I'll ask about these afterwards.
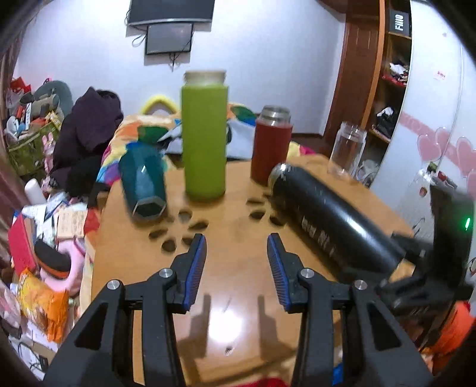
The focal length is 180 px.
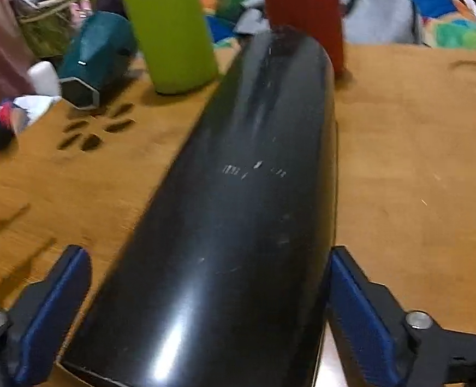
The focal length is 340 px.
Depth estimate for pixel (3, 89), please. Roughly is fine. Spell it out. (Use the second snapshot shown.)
one hundred forty-five centimetres
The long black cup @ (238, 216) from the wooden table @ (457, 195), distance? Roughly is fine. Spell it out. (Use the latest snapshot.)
twelve centimetres
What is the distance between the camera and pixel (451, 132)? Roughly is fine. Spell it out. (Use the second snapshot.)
eighteen centimetres
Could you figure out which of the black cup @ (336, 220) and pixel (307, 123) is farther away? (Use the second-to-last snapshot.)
pixel (307, 123)
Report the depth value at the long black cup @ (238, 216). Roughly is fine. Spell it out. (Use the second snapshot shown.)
ten centimetres
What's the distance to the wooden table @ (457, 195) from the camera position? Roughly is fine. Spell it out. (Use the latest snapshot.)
fifteen centimetres
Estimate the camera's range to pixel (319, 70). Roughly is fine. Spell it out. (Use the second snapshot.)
sixteen centimetres
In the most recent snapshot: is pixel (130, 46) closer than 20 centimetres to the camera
nope
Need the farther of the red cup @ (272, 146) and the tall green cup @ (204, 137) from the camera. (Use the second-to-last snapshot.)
the red cup
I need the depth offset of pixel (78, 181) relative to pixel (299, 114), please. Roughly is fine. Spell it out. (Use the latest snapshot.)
eight centimetres
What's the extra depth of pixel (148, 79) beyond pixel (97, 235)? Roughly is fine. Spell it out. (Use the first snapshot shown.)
ninety-three centimetres
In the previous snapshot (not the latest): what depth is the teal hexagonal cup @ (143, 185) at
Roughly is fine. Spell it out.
twenty-one centimetres
